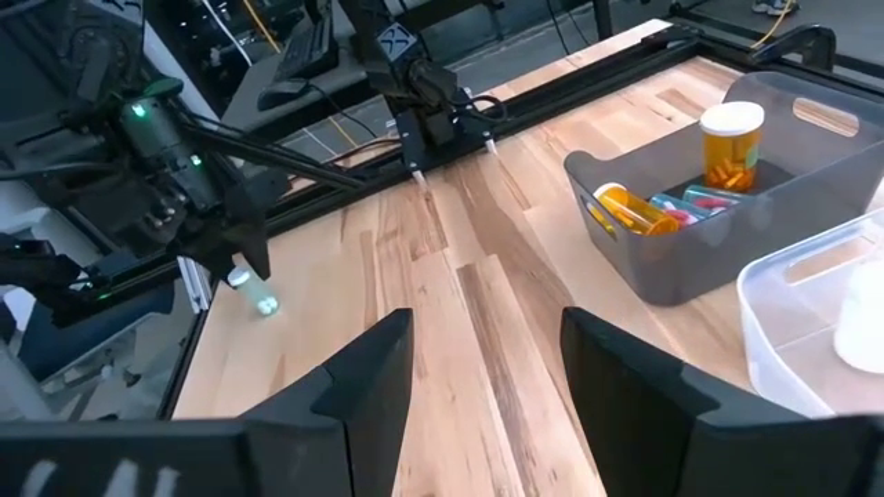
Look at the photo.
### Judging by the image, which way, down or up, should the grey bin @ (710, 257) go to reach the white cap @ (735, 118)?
up

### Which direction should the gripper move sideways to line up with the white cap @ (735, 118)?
right

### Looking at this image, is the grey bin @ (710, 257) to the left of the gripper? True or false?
false

